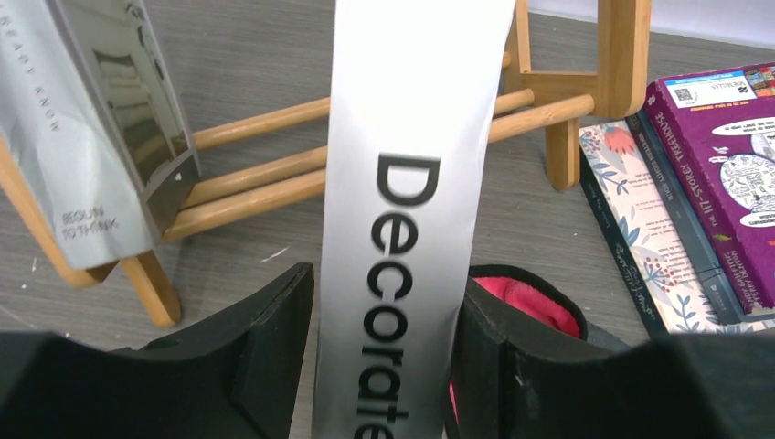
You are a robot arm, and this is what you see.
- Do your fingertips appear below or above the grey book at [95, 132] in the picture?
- Below
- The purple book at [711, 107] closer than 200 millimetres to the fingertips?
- No
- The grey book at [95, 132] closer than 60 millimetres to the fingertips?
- No
